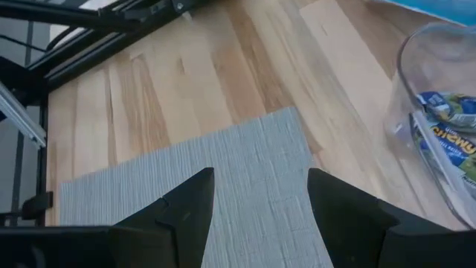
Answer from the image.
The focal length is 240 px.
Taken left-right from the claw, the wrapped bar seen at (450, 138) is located 16.2 centimetres to the right.
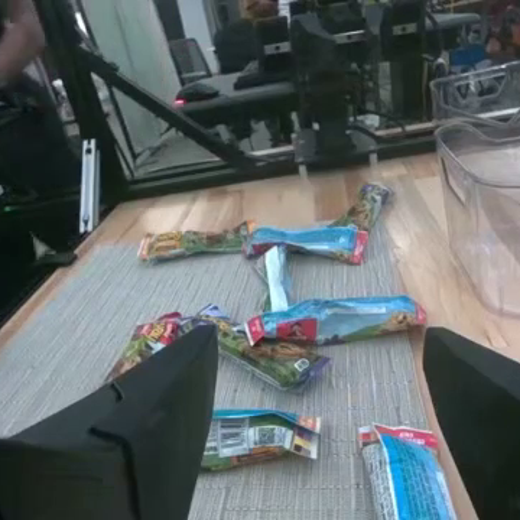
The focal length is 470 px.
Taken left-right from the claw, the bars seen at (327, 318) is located 2.5 centimetres to the right.
